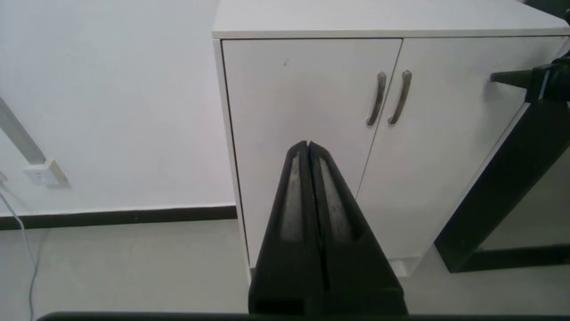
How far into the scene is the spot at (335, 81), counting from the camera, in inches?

15.2 inches.

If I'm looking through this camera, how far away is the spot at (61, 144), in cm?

72.5 centimetres or so.

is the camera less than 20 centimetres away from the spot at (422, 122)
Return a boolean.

false

